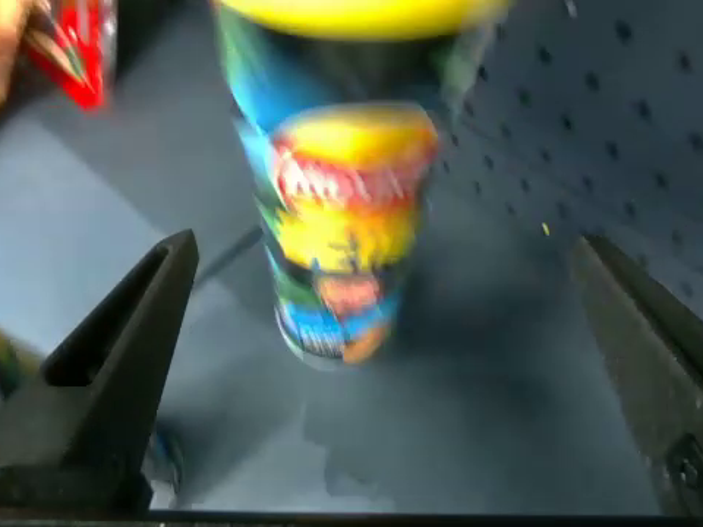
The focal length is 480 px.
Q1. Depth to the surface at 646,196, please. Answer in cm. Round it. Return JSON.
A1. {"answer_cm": 26}

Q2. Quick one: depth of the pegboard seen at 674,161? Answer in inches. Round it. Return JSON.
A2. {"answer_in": 9}

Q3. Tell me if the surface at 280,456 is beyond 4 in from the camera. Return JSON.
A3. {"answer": true}

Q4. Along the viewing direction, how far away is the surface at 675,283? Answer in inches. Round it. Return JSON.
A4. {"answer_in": 11}

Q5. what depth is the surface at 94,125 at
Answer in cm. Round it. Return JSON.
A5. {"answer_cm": 33}

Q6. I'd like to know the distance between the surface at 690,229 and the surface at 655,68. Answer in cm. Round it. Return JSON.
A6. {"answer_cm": 9}

